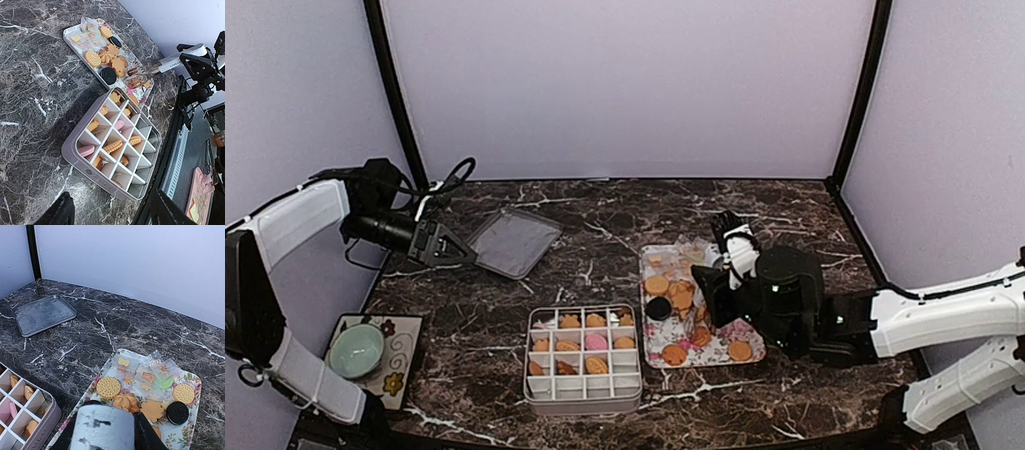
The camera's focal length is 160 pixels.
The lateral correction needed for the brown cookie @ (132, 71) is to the right.
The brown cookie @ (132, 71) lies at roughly 18.0 inches from the camera.
